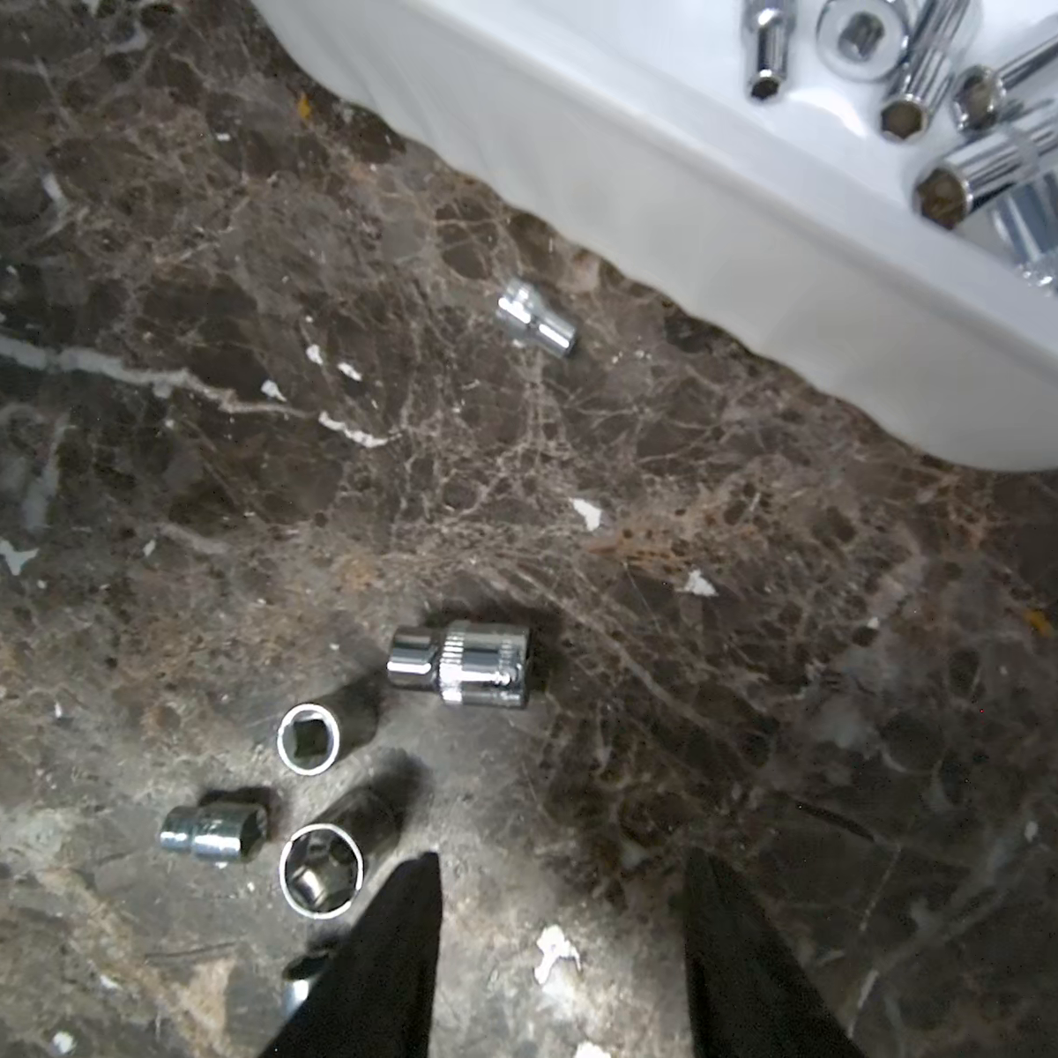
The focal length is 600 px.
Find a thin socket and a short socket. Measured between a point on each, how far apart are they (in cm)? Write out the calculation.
Thin socket: pixel (465, 663), depth ≈ 12.4 cm
Short socket: pixel (219, 831), depth ≈ 12.6 cm
Offset across the image ≈ 6.2 cm
Depth offset = 12.6 - 12.4 = 0.2 cm
Total distance = √(offset across the image² + depth offset²) = √(6.2² + 0.2²) = 6.2 cm
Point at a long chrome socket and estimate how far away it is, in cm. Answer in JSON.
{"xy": [1047, 60], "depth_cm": 12.3}
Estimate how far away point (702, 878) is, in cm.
8.8
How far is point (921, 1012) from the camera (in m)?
0.121
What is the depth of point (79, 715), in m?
0.140
